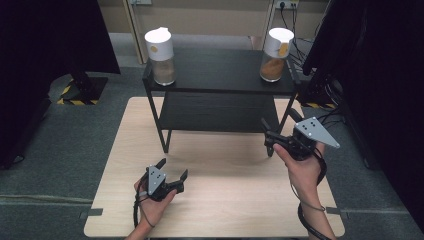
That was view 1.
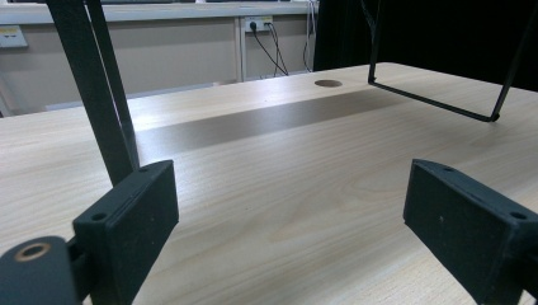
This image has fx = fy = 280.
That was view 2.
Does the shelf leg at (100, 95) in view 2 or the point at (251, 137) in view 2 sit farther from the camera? the point at (251, 137) in view 2
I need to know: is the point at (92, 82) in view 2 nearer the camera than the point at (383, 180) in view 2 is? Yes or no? yes
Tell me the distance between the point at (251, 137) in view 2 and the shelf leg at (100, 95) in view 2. ~0.139 meters
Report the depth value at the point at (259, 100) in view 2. ~0.312 meters
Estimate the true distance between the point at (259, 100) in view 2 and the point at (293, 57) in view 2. ~1.211 meters
